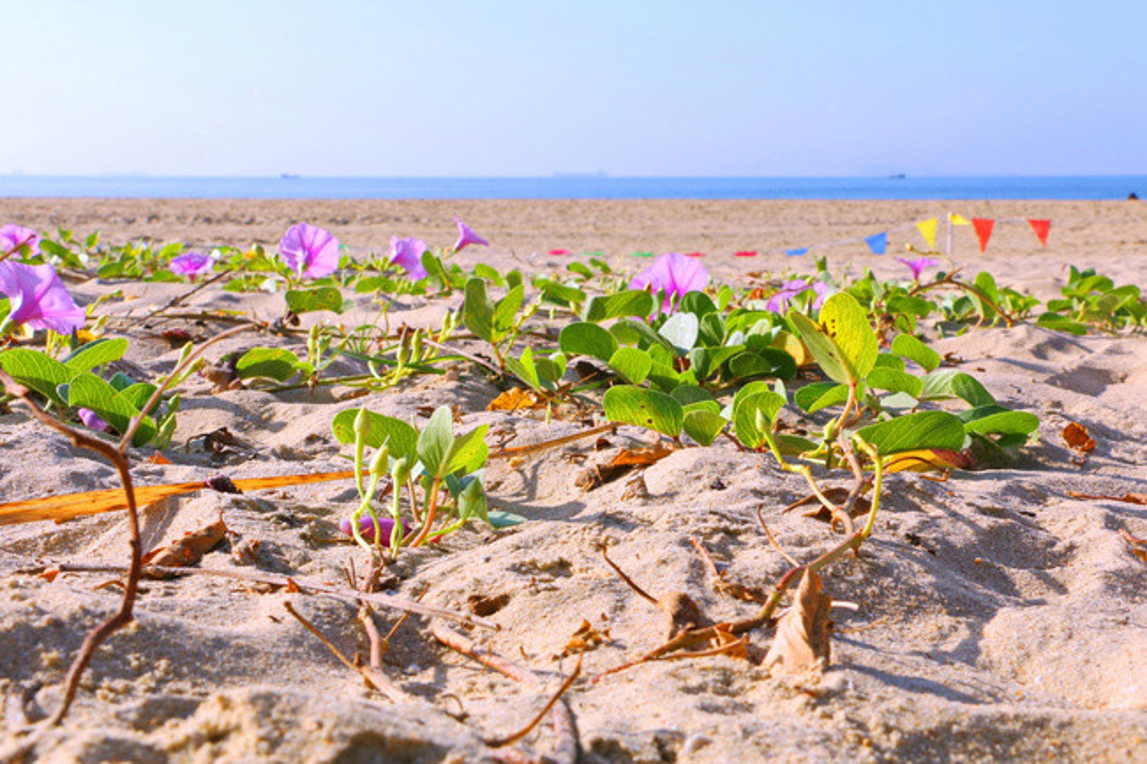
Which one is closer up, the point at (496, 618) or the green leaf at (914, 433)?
point at (496, 618)
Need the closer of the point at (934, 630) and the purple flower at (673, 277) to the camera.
point at (934, 630)
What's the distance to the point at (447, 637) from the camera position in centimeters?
67.5
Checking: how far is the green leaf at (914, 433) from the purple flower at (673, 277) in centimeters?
39.5
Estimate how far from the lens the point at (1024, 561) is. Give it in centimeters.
77.3
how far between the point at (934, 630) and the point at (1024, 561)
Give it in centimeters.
10.2
